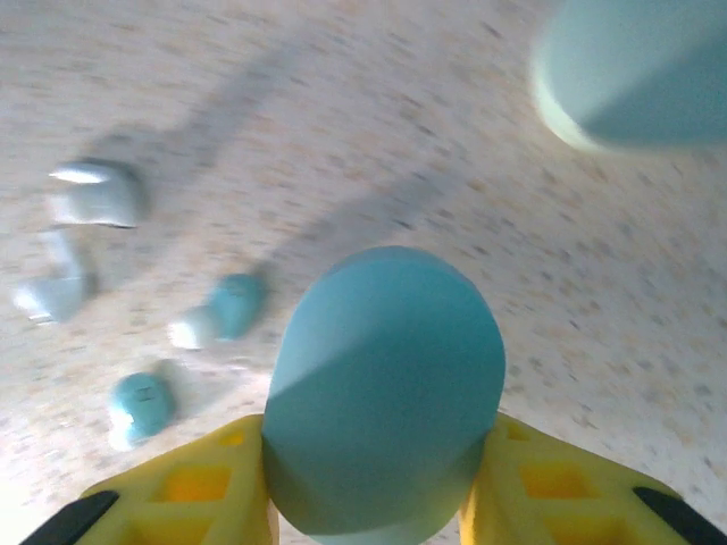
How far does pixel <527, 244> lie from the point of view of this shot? 0.122 meters
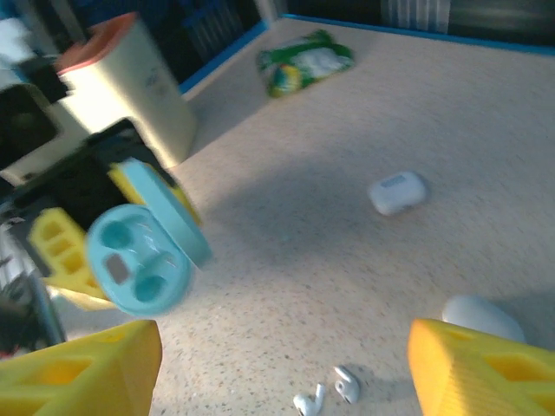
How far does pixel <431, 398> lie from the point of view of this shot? 0.081 meters
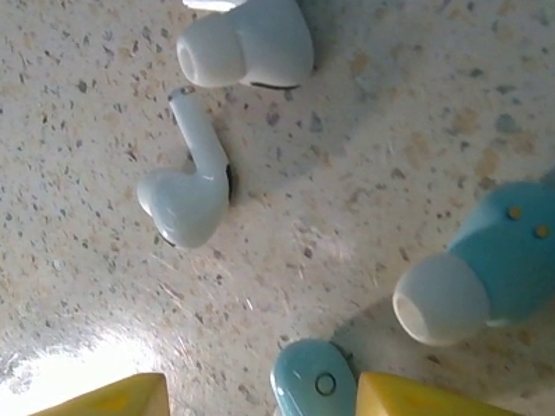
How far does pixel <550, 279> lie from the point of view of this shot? 0.072 meters
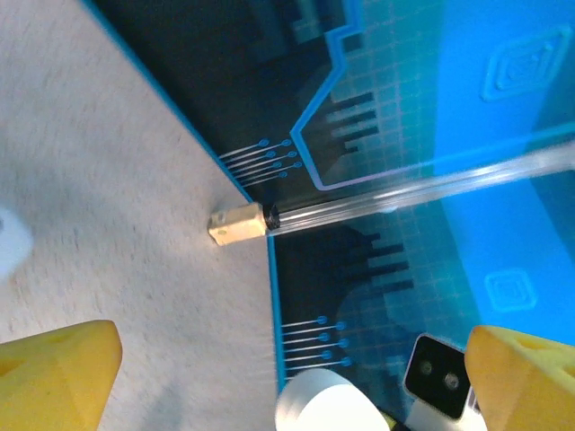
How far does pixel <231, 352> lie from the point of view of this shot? 0.524 meters
